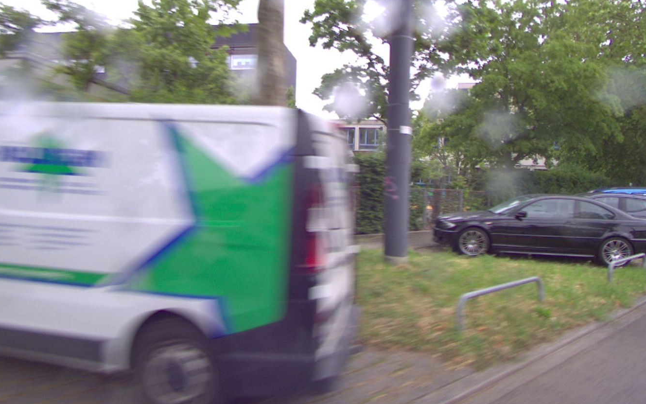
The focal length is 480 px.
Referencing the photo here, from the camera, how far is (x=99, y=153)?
289cm

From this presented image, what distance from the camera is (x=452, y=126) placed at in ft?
65.2

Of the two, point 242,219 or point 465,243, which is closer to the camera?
point 242,219

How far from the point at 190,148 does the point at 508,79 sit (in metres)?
17.8

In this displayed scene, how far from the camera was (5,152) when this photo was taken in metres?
3.04

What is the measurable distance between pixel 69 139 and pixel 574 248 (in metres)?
9.95

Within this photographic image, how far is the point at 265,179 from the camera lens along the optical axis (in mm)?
2747

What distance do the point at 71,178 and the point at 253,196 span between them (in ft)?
3.94

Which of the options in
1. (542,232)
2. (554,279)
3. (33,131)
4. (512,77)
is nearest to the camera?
(33,131)

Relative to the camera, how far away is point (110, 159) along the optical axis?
2.87 m

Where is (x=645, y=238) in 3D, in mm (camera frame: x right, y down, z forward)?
(6357, 686, 10141)

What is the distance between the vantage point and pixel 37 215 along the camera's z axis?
2954 millimetres

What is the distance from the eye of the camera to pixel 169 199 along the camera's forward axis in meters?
2.82

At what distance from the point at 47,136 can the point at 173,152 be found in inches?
35.9

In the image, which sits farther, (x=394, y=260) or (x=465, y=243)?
(x=465, y=243)

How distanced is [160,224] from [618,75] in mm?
22057

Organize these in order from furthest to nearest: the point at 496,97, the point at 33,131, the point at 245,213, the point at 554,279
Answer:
the point at 496,97 → the point at 554,279 → the point at 33,131 → the point at 245,213

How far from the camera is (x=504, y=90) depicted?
20.8m

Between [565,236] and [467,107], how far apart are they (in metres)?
11.9

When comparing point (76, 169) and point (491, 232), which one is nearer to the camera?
point (76, 169)

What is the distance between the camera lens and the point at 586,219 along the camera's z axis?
402 inches

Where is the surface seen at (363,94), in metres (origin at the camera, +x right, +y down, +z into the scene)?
(1.50, -3.88, 18.25)

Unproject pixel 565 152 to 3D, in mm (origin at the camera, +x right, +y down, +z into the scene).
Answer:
(15245, -3024, 31807)
